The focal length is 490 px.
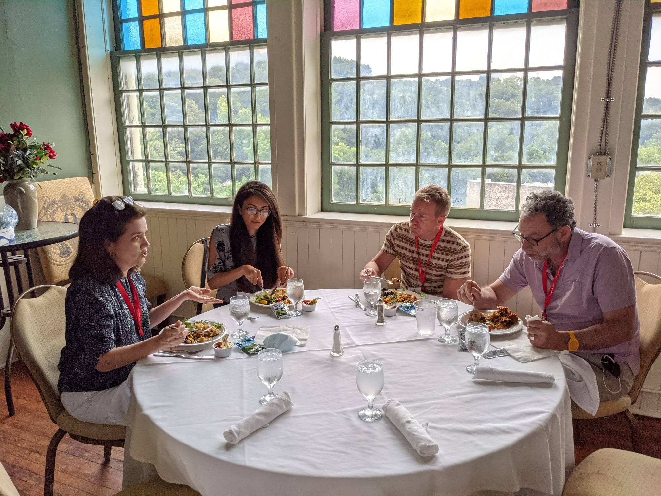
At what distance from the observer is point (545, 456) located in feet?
4.07

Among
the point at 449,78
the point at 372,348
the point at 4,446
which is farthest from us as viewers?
the point at 449,78

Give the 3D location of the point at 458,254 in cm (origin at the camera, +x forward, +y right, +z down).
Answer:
(252, 66, 3)

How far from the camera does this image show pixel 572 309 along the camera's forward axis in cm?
199

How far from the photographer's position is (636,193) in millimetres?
2824

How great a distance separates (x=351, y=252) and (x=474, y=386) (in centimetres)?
186

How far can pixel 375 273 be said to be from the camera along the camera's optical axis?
8.48ft

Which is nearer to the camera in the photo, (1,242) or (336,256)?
(1,242)

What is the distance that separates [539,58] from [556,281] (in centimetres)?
156

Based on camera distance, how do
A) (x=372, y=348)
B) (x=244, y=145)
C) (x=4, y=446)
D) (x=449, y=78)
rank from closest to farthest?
(x=372, y=348), (x=4, y=446), (x=449, y=78), (x=244, y=145)

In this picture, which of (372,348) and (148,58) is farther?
(148,58)

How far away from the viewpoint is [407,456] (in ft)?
3.72

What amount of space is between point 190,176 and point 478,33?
2361 mm

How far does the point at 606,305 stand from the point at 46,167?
11.9 ft

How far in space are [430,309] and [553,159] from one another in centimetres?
174

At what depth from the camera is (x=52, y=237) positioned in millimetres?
2725

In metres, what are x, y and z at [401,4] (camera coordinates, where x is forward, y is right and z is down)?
(3.12, 0.46, -1.56)

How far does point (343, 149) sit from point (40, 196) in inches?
84.1

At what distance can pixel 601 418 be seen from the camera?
2715mm

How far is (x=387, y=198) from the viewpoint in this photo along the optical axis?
11.1ft

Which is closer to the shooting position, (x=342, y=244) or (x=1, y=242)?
(x=1, y=242)

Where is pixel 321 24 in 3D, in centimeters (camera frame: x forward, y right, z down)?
(330, -6, -151)

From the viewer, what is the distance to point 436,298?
2244 mm
